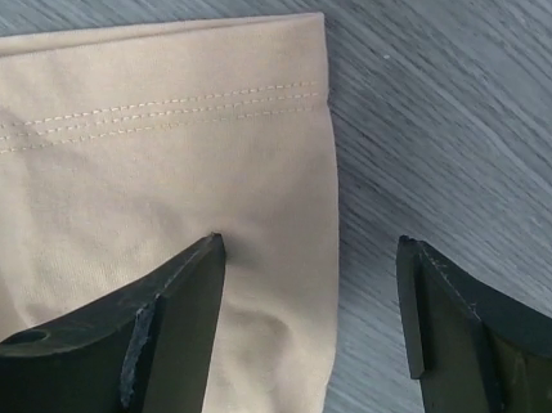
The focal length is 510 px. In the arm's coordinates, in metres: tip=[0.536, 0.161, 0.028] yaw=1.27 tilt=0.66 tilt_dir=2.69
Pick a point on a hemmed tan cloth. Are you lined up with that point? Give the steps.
Hemmed tan cloth: pixel (101, 193)
Spot straight below the gripper: (309, 245)
Offset right in the picture ≈ -0.061 m
Offset up in the picture ≈ 0.018 m
Picture right, in the arm's axes = (cos(yaw), sin(yaw)) = (cos(1.27), sin(1.27)) = (0.296, 0.955)
Picture up, in the arm's axes = (-sin(yaw), cos(yaw)) = (-0.955, 0.296)
Move = offset right · picture right + offset up · picture up = -0.061 · (0.296, 0.955) + 0.018 · (-0.955, 0.296) = (-0.035, -0.053) m
Goal = tip + move = (0.536, 0.161) + (-0.035, -0.053) = (0.501, 0.108) m
Length of the move = √((-0.035)² + (-0.053)²) = 0.064 m
Lined up (within 0.02 m)? 0.064 ≥ 0.02, so no
